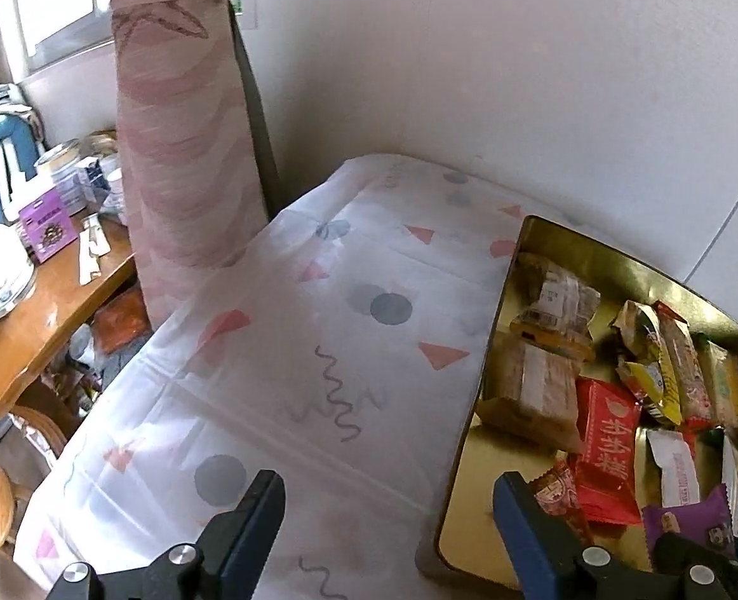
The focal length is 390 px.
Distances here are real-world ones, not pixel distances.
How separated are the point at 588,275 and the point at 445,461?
0.22 metres

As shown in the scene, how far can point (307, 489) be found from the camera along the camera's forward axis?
19.5 cm

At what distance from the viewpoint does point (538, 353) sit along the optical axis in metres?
0.24

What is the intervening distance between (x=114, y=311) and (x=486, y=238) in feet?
2.74

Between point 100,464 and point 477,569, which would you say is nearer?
point 477,569

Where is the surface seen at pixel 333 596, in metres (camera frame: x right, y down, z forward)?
(-0.021, 0.148, 0.154)

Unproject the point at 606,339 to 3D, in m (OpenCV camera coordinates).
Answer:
(0.199, 0.025, 0.283)

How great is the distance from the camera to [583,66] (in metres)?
0.30

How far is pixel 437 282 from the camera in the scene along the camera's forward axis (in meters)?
0.31

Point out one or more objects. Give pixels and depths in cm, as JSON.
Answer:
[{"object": "patterned counter", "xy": [295, 343], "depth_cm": 26.3}]

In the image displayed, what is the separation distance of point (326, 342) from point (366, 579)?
0.15 metres

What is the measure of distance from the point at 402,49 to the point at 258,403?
15.81 inches

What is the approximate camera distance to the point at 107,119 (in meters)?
0.73

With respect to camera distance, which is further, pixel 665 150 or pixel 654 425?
pixel 665 150

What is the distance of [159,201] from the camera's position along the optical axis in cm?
32.9

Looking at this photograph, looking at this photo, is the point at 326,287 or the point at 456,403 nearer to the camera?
the point at 456,403

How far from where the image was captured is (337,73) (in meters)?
0.44

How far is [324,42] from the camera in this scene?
413 mm
